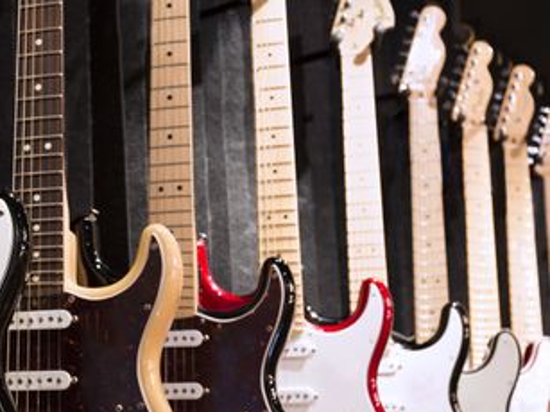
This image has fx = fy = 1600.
Prompt: Need depth of the electric guitar at column 439, row 339 from the camera. I need it in meters.
Response: 2.38 m

Prompt: Can you tell if the wood grain neck at column 362, row 174 is closer to the camera than the guitar headstock at column 475, row 86? Yes or no?
Response: yes

Prompt: What is the distance between the electric guitar at column 439, row 339 and the guitar headstock at column 475, row 86, measured point to point in meters?
Response: 0.89 m

Prompt: Okay, how far behind the surface at column 103, row 357 does the surface at column 81, row 60 sit in meters?
Response: 0.55 m

